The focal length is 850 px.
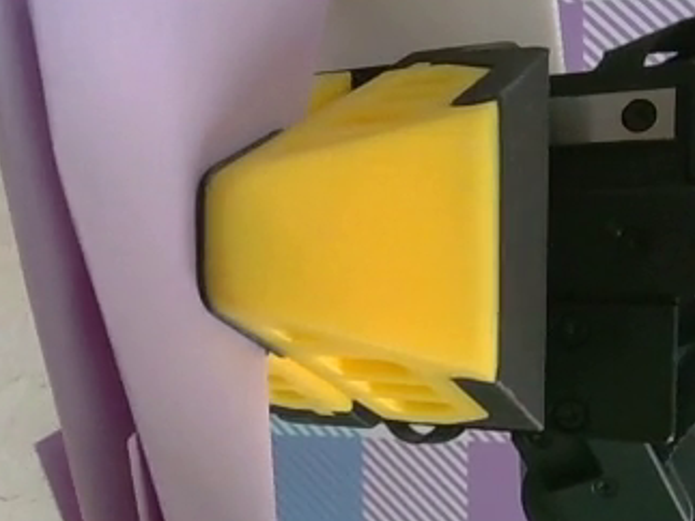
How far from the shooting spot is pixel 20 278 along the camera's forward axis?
47.5cm

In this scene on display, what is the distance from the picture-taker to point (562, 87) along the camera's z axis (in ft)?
0.538

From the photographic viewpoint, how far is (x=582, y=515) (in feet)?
0.772

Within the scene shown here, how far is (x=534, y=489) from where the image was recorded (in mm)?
240

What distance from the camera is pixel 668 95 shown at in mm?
156

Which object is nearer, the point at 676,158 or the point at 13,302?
the point at 676,158

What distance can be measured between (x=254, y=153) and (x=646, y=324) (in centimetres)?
8.5

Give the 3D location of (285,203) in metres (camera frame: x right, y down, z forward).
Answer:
(-0.007, -0.006, 0.091)

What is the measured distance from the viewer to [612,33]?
0.682 m

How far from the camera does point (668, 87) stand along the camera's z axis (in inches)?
6.15

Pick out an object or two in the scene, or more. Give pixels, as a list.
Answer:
- folded layers (162,119)

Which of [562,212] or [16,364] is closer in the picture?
[562,212]

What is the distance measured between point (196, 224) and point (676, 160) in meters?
0.100

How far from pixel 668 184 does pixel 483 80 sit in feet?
0.191

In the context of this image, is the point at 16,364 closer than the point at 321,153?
No

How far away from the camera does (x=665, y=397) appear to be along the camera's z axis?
14.8 cm

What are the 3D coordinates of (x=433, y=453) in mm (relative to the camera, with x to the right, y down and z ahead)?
(70, 160, 702)
